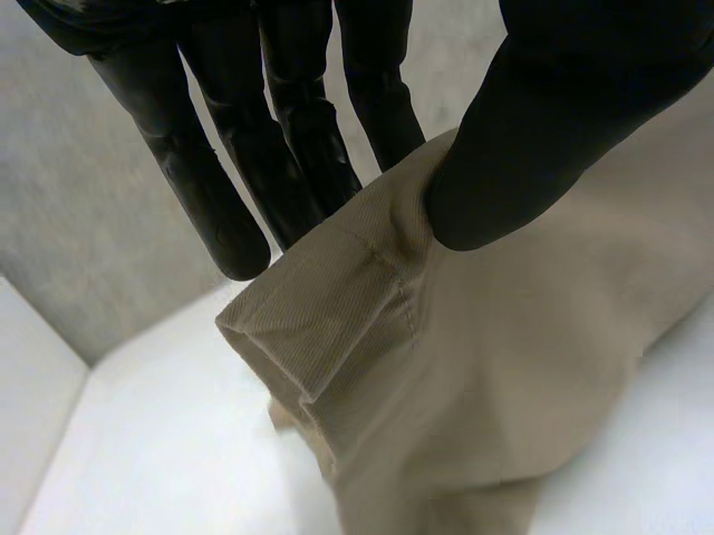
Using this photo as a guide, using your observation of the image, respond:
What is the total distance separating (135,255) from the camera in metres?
0.726

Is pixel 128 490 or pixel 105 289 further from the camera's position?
pixel 105 289

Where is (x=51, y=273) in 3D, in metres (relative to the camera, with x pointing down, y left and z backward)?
(0.004, 0.488, -0.691)

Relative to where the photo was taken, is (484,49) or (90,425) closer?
(90,425)

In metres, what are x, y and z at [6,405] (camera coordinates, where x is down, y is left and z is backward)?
(0.161, 0.422, -0.520)

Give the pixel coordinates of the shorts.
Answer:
(368, 336)

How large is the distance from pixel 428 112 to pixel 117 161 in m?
0.546

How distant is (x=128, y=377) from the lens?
2.075 ft

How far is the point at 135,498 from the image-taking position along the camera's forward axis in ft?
1.285

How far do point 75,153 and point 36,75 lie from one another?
111 millimetres

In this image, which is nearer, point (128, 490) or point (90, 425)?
point (128, 490)

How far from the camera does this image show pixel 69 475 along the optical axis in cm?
47.7

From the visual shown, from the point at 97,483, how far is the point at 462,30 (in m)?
0.883

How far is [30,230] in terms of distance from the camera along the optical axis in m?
0.665

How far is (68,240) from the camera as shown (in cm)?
68.6

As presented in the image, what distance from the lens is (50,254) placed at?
0.684 m

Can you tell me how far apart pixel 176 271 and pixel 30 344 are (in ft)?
0.759

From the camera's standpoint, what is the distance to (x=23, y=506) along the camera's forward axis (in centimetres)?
45.5
